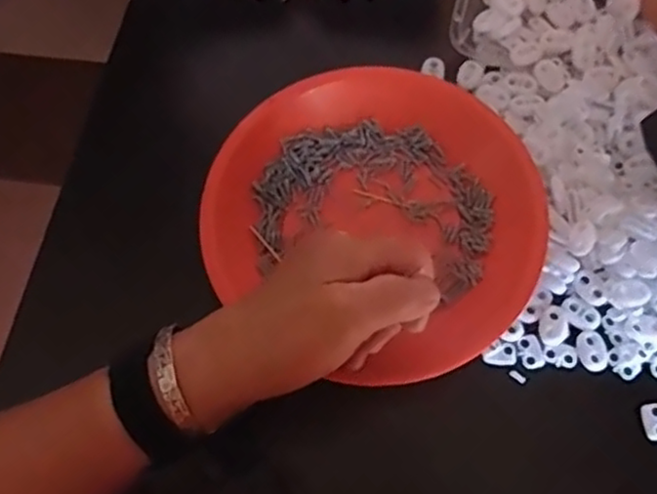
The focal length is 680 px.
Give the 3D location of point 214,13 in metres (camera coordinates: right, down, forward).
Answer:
(-0.086, -0.175, 0.508)

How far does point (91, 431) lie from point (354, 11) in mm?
322

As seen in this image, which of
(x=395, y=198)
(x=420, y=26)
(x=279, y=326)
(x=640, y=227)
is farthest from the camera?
(x=420, y=26)

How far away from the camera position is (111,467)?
12.10 inches

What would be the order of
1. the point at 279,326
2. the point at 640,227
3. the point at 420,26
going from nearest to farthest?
the point at 279,326, the point at 640,227, the point at 420,26

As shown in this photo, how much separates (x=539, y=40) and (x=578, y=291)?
0.553 feet

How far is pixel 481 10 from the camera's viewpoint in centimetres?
45.6

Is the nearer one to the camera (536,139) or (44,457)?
(44,457)

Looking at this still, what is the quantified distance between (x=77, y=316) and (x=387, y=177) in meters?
0.286

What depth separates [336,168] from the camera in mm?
431

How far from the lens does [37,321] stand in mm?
537

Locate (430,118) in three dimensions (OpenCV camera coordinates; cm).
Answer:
(6.4, -8.1, 43.0)

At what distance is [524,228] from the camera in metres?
0.390

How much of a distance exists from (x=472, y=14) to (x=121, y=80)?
256mm

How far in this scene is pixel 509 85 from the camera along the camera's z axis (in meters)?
0.443

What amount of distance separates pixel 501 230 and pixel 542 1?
172 millimetres

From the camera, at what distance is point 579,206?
393 mm

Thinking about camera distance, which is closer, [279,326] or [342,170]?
[279,326]

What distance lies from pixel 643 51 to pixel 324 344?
1.000 feet

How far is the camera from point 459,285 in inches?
15.74

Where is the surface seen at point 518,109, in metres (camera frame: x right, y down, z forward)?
(0.123, -0.088, 0.436)

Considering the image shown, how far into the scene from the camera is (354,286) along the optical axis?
30.0 cm
